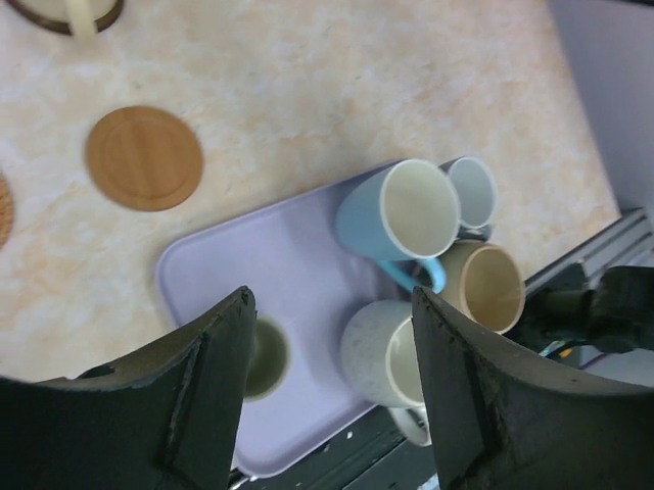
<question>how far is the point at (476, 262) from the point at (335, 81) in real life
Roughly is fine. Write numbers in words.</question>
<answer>Twenty-four centimetres</answer>
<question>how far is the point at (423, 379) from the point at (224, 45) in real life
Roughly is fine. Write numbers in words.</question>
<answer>Thirty-seven centimetres</answer>
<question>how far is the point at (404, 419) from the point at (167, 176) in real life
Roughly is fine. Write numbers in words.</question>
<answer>Thirty-one centimetres</answer>
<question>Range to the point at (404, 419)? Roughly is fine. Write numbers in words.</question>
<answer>Thirty-eight centimetres</answer>
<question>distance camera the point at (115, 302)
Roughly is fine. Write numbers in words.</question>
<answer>Thirty-two centimetres</answer>
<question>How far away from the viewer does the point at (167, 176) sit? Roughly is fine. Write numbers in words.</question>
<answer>Thirty-four centimetres</answer>
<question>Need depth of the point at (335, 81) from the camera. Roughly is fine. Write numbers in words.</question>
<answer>Forty-three centimetres</answer>
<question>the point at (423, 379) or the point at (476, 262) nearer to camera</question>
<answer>The point at (423, 379)</answer>
